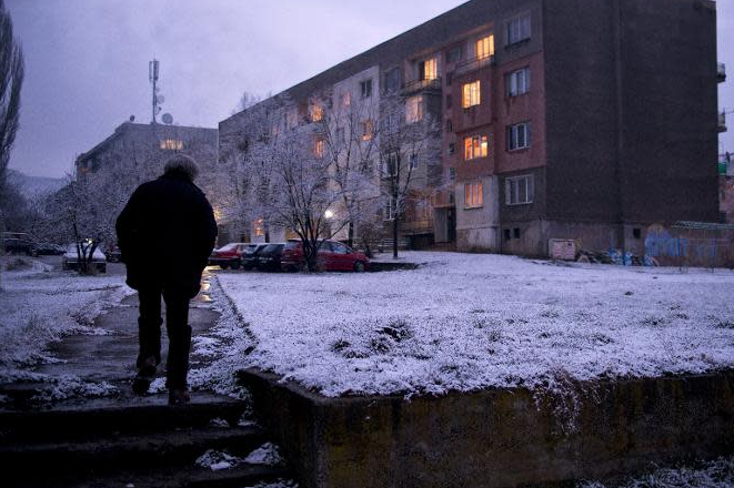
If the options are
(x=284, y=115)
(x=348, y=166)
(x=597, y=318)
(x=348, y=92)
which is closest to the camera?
(x=597, y=318)

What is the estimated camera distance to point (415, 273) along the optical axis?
23.3 metres

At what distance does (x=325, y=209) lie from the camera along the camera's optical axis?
28010 millimetres

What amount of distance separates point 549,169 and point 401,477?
3041 centimetres

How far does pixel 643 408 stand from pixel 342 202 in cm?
2794

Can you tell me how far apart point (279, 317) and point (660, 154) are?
32.4 m

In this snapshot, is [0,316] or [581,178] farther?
[581,178]

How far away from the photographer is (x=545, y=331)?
6.61 meters

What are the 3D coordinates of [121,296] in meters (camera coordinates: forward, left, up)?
(14.46, 5.44, -1.17)

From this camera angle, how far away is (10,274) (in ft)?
83.5

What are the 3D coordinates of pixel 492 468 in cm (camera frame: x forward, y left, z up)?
(417, -80, -144)

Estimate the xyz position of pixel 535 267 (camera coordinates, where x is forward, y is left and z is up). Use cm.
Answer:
(2626, -682, -96)

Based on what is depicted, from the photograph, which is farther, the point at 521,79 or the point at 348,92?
the point at 348,92

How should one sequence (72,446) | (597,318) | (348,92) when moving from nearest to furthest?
(72,446), (597,318), (348,92)

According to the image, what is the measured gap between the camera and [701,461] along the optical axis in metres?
4.82

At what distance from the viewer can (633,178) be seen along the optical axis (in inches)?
1347

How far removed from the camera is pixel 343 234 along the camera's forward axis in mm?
44566

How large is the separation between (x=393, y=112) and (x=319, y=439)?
112 feet

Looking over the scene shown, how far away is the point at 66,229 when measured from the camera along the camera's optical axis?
90.3 ft

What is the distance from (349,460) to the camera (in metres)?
3.79

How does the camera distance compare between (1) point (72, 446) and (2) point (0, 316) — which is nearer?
(1) point (72, 446)

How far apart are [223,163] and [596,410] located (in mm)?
38581

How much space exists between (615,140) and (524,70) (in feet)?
20.1
